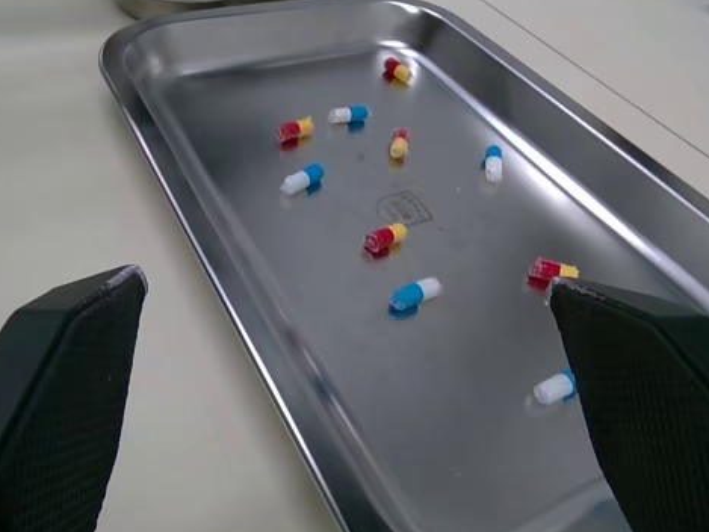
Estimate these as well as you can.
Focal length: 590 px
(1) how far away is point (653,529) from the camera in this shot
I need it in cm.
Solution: 7.7 cm
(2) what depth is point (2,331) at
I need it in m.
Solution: 0.066 m
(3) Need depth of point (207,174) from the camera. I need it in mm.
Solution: 256 mm
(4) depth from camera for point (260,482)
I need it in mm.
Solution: 170 mm
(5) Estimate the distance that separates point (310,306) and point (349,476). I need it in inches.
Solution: 3.1 in
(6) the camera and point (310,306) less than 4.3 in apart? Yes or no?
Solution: no
